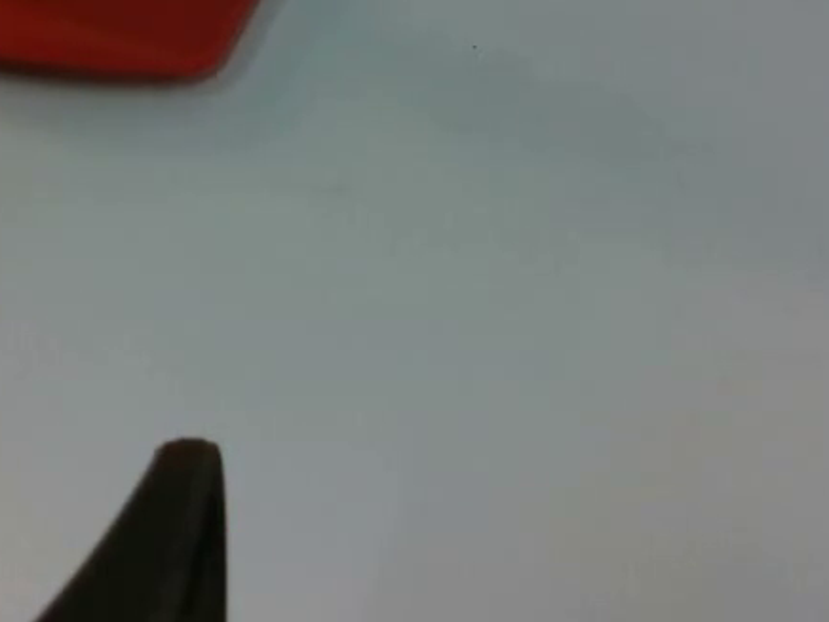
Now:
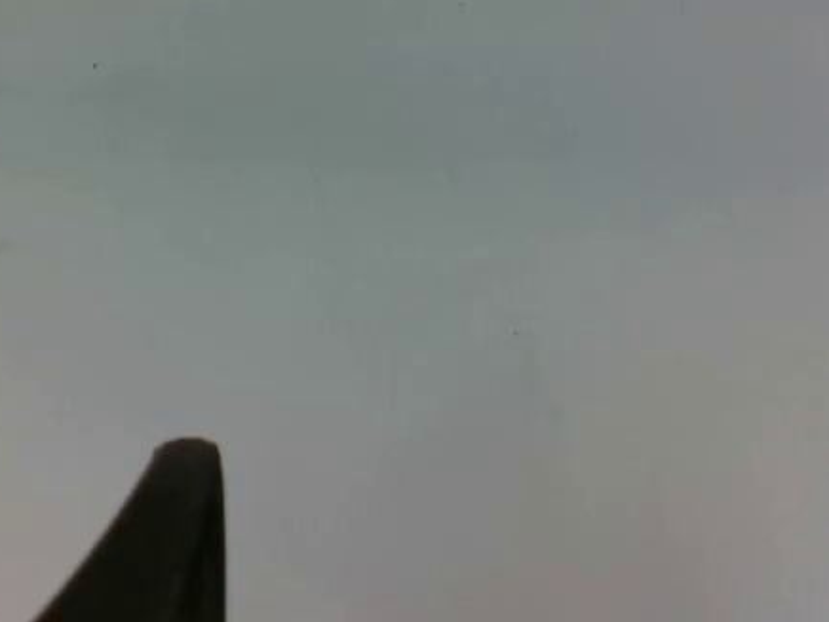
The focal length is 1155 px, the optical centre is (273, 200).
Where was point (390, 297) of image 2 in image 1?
[717, 352]
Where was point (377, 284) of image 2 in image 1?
[706, 334]
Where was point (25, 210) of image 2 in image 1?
[375, 162]
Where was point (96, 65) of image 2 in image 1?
[476, 46]
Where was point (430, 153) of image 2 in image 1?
[800, 221]
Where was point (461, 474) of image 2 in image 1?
[745, 549]
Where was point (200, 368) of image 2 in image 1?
[503, 358]
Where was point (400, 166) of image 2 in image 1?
[763, 225]
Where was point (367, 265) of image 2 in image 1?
[701, 313]
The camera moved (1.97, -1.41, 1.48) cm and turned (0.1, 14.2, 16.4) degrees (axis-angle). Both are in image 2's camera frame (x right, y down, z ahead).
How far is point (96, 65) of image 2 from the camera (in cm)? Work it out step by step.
Same point in image 1: (476, 46)
Lens distortion: small
Corrected for the turn = (476, 46) rotated by (-0.1, -14.2, -16.4) degrees = (140, 39)
Shift in x = 140 - 96 = 44 px
Pixels from centre = 140 - 273 = -133 px
Depth = (focal length * move right - pixels from centre * move ahead) / shift = (1155 * 1.97 - (-133) * 1.48) / 44 = (2275.35 - (-196.84)) / 44 = 2472.19 / 44 = 56.2 cm
